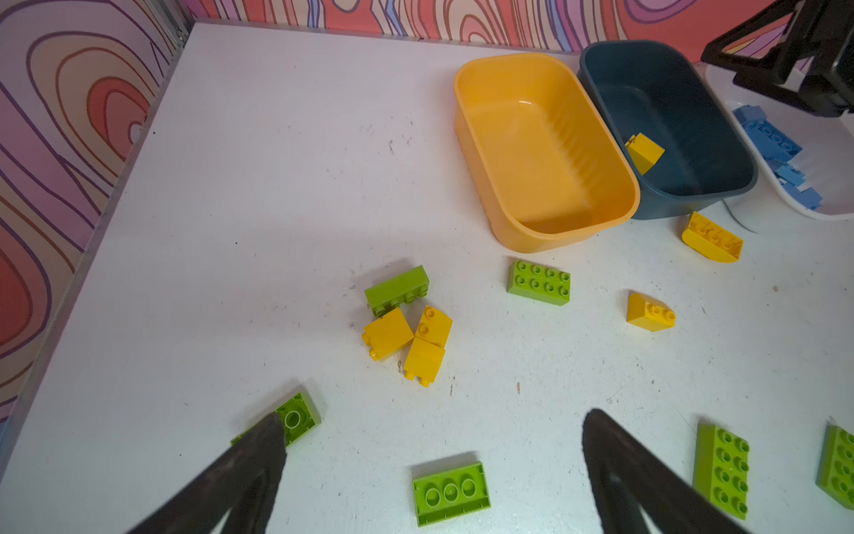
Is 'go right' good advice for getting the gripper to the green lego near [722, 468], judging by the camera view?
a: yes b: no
a

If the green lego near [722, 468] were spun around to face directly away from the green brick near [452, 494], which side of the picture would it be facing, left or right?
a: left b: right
b

